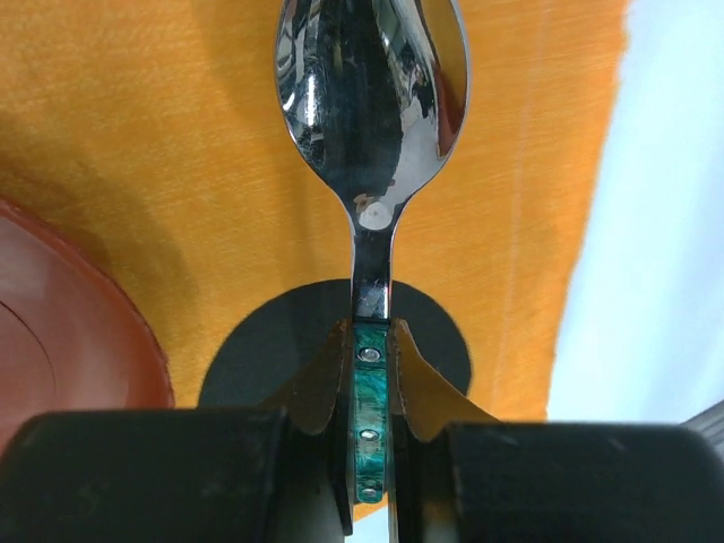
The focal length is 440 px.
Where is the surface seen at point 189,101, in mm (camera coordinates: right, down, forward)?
(-49, -47, 120)

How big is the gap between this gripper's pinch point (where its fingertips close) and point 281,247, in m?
0.042

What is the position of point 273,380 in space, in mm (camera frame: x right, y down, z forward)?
(-39, 45, 183)

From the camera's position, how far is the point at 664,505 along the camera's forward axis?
29mm

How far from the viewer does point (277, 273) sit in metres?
0.159

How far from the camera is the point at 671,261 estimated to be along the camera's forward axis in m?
0.283

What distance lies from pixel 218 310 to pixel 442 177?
0.317ft

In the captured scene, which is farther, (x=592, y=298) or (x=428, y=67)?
(x=592, y=298)

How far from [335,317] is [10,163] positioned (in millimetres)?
114

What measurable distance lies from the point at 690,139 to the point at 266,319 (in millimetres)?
234

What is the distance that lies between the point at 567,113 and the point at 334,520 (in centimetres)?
17.4

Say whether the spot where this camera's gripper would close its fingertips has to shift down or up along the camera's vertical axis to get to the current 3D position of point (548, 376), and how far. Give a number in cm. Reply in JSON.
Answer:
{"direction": "down", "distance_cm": 4.7}

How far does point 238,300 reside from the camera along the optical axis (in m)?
0.158

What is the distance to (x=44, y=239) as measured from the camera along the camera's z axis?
4.51 inches

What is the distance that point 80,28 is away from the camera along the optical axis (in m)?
0.103

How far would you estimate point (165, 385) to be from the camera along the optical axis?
14.0 cm

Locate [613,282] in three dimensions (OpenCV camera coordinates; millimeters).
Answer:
(148, 6, 265)

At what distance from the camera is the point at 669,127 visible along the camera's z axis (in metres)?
0.217

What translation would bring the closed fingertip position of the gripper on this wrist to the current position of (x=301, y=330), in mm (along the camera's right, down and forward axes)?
(-27, 4, 28)

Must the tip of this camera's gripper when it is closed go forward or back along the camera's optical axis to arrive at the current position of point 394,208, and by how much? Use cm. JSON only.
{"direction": "back", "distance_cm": 3.0}

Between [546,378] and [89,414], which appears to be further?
[546,378]

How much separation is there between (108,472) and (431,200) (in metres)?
0.154

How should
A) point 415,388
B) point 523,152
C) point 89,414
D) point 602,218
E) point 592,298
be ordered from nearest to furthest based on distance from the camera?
1. point 89,414
2. point 415,388
3. point 523,152
4. point 602,218
5. point 592,298

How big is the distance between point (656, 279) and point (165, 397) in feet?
0.963

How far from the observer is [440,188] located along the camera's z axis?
171mm

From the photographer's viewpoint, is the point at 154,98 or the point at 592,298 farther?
the point at 592,298

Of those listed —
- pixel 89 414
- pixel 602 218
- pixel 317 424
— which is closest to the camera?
pixel 89 414
